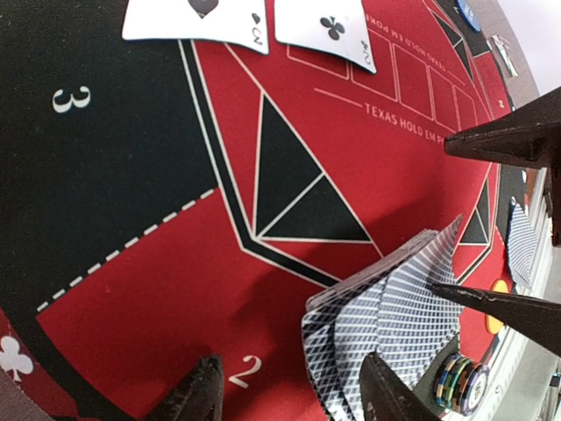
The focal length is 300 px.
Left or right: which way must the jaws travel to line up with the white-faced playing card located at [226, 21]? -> left
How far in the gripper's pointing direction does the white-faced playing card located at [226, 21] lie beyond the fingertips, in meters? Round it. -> 0.06 meters
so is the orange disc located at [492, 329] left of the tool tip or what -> no
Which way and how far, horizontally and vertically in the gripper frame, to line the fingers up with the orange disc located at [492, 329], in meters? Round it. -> right by 0.17 meters, then down by 0.08 meters
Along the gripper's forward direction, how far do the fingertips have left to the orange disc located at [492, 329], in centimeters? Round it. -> 8 centimeters
